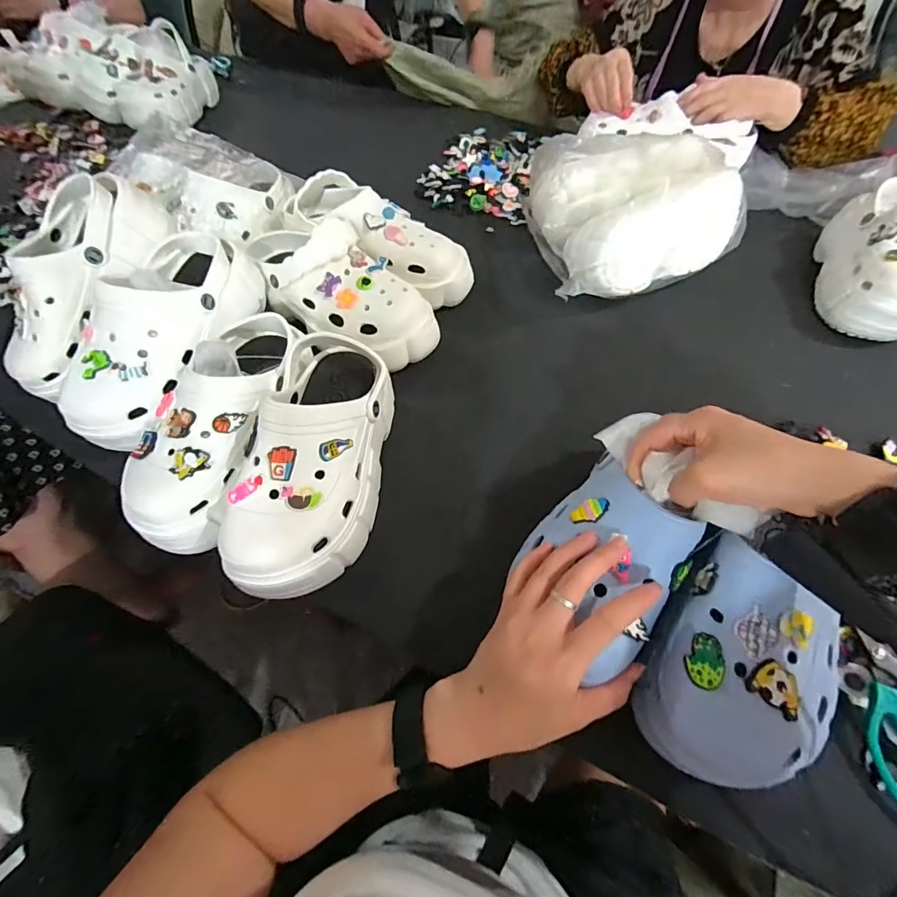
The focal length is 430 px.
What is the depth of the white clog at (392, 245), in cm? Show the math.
Opposite edges: (297, 189), (471, 289)
Real size ≈ 26.7 cm
Size in pixels = √((471 − 297)² + (289 − 189)²) = 201 px
Depth = focal length × real size / size in pixels = 430 × 26.7 / 201 = 57.1 cm
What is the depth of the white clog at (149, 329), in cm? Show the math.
Opposite edges: (232, 244), (65, 423)
Real size ≈ 25.2 cm
Size in pixels = √((232 − 65)² + (423 − 244)²) = 245 px
Depth = focal length × real size / size in pixels = 430 × 25.2 / 245 = 44.2 cm
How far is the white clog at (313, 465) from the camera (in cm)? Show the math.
Opposite edges: (368, 348), (257, 598)
Real size ≈ 24.7 cm
Size in pixels = √((368 − 257)² + (598 − 348)²) = 274 px
Depth = focal length × real size / size in pixels = 430 × 24.7 / 274 = 38.8 cm
